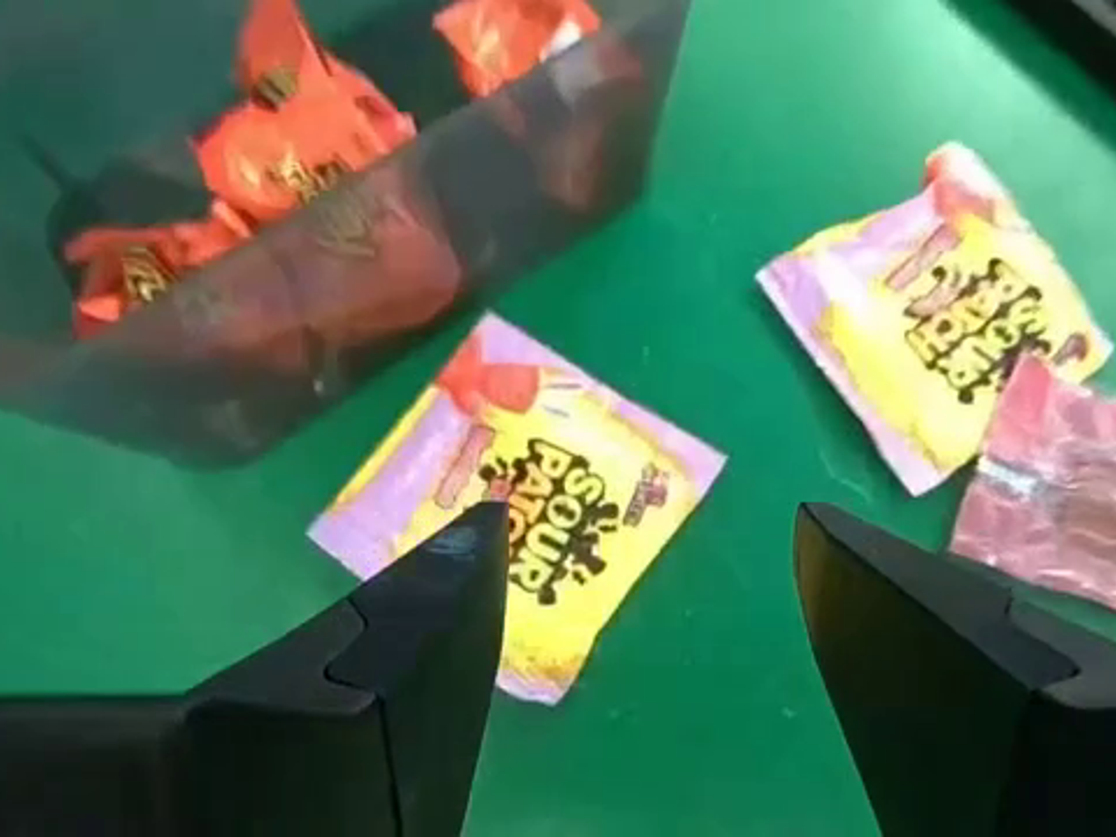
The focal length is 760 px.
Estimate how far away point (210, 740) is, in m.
0.034
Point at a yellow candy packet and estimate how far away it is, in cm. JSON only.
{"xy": [521, 433], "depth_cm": 20.7}
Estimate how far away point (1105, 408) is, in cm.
21.0
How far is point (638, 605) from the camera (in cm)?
19.9
